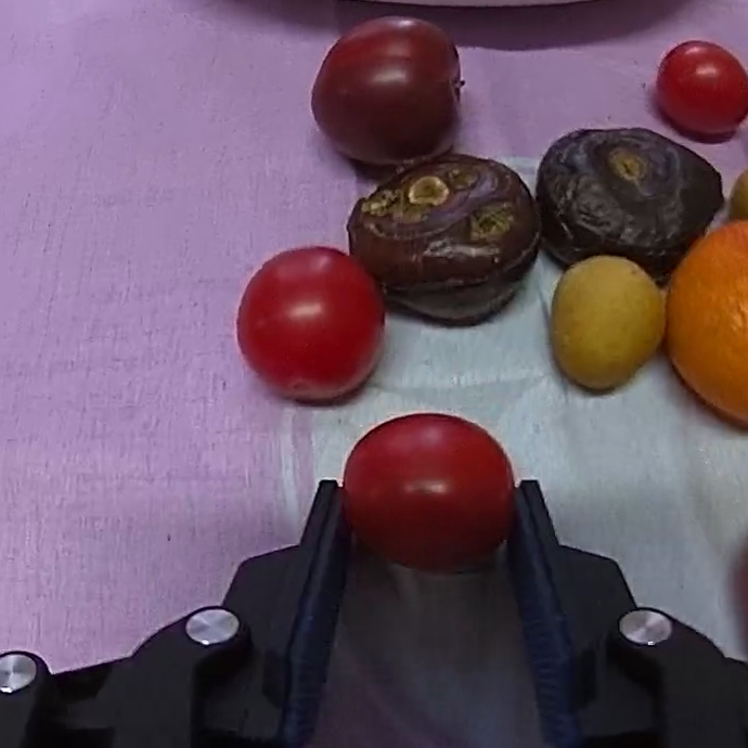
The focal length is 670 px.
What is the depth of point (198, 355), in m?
0.145
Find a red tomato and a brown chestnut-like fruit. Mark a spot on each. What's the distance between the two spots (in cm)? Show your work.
Red tomato: pixel (426, 488), depth ≈ 10.9 cm
Brown chestnut-like fruit: pixel (445, 233), depth ≈ 13.8 cm
Offset across the image ≈ 4.7 cm
Depth offset = 13.8 − 10.9 = 2.9 cm
Straight-line distance = √(offset across the image² + depth offset²) = √(4.7² + 2.9²) = 5.5 cm
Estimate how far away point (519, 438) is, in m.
0.138
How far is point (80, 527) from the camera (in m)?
0.124
